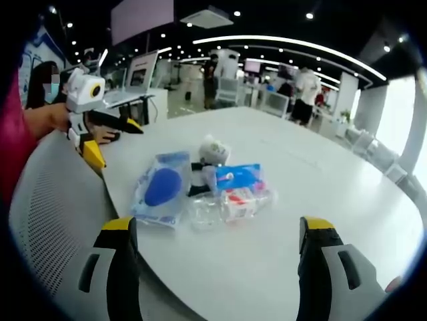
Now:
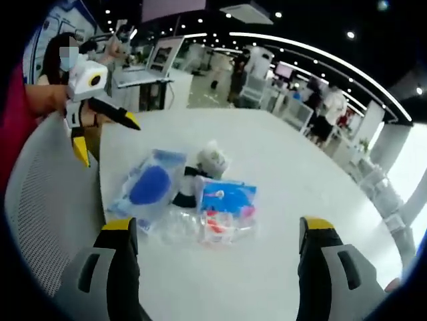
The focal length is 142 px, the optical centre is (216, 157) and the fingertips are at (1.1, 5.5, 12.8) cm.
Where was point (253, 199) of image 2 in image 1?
[259, 174]
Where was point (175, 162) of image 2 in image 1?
[180, 161]
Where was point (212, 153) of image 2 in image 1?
[211, 145]
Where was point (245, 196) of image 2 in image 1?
[251, 174]
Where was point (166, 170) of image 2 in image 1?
[174, 170]
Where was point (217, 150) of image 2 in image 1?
[215, 141]
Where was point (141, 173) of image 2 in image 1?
[150, 178]
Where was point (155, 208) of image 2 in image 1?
[174, 203]
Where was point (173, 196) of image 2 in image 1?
[188, 189]
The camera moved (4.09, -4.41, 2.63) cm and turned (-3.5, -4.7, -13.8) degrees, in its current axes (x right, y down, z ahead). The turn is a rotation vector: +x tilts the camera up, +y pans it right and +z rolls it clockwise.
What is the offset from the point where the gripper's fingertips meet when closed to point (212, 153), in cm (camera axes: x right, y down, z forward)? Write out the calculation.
Match in image 1: (211, 145)
Lens distortion: small
Without the rotation = (211, 145) rotated by (3.5, 4.7, 13.8) degrees = (227, 137)
Shift in y = 137 - 153 = -16 px
Pixels from centre = 137 - 157 = -20 px
Depth = (focal length * move down - pixels from centre * move ahead) / shift = (142 * (-4.41) - (-20) * 2.63) / (-16) = (-626.22 - (-52.6)) / (-16) = -573.62 / (-16) = 35.9 cm
Right of the camera = (x - centre x) * depth / focal length = (212 - 216) * 35.9 / 142 = -1.0 cm
Down from the camera = (y - centre y) * depth / focal length = (153 - 157) * 35.9 / 142 = -1.0 cm
Offset = (right, down, depth) - fingertips = (-1.0, -1.0, 35.9) - (1.1, 5.5, 12.8) = (-2.1, -6.5, 23.1) cm
Between the fingers? no
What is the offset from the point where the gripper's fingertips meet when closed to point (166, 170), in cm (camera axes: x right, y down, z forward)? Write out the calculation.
Match in image 1: (174, 170)
Lens distortion: small
Without the rotation = (174, 170) rotated by (3.5, 4.7, 13.8) degrees = (186, 152)
Shift in x = 186 - 166 = 20 px
Pixels from centre = 186 - 216 = -30 px
Depth = (focal length * move right - pixels from centre * move ahead) / shift = (142 * 4.09 - (-30) * 2.63) / 20 = (580.78 - (-78.9)) / 20 = 659.68 / 20 = 33.0 cm
Right of the camera ~ -12.1 cm
Down from the camera ~ 3.2 cm
Offset = (right, down, depth) - fingertips = (-12.1, 3.2, 33.0) - (1.1, 5.5, 12.8) = (-13.2, -2.3, 20.2) cm
Between the fingers? no
